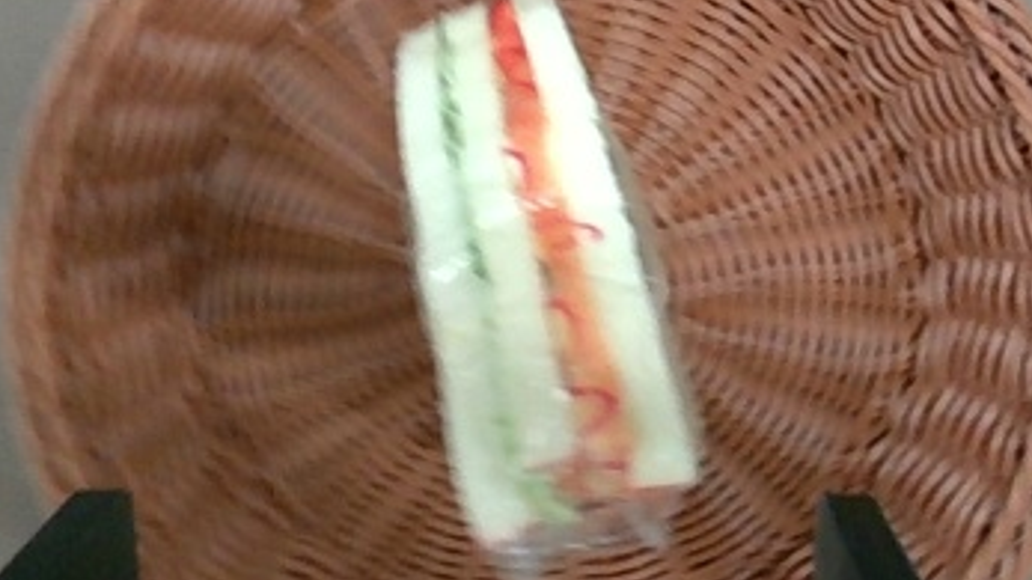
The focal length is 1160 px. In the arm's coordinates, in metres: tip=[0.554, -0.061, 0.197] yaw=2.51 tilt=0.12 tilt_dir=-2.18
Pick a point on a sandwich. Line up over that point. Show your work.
Sandwich: pixel (536, 278)
Where the gripper would land: (510, 380)
Offset right in the image: about 0.004 m
Offset up in the image: about 0.019 m
Image right, in the arm's axes = (cos(yaw), sin(yaw)) = (cos(2.51), sin(2.51)) = (-0.807, 0.590)
Image up, in the arm's axes = (-sin(yaw), cos(yaw)) = (-0.590, -0.807)
Move = offset right * image right + offset up * image up = 0.004 * (-0.807, 0.590) + 0.019 * (-0.590, -0.807) = (-0.014, -0.013) m
Goal = tip + move = (0.554, -0.061) + (-0.014, -0.013) = (0.540, -0.074) m
Length of the move = sqrt((-0.014)^2 + (-0.013)^2) = 0.019 m
Lined up before moving (within 0.02 m)? 0.019 < 0.02, so yes
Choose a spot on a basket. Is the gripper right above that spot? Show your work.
Basket: pixel (893, 102)
Where the gripper would land: (510, 380)
Offset right in the image: about 0.107 m
Offset up in the image: about 0.055 m
Image right, in the arm's axes = (cos(yaw), sin(yaw)) = (cos(2.51), sin(2.51)) = (-0.807, 0.590)
Image up, in the arm's axes = (-sin(yaw), cos(yaw)) = (-0.590, -0.807)
Move = offset right * image right + offset up * image up = 0.107 * (-0.807, 0.590) + 0.055 * (-0.590, -0.807) = (-0.119, 0.019) m
Goal = tip + move = (0.554, -0.061) + (-0.119, 0.019) = (0.435, -0.042) m
Length of the move = sqrt((-0.119)^2 + 0.019^2) = 0.121 m
Lined up (within 0.02 m)? 0.121 >= 0.02, so no
